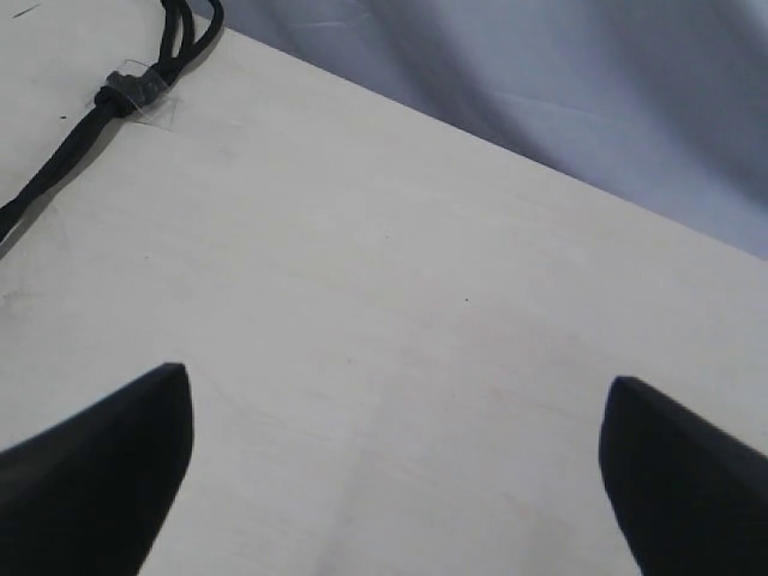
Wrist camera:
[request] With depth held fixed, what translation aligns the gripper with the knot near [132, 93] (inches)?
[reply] left: 6.6, then up: 1.6
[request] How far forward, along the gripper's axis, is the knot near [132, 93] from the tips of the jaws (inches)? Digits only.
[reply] 12.5
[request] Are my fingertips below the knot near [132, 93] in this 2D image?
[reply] yes
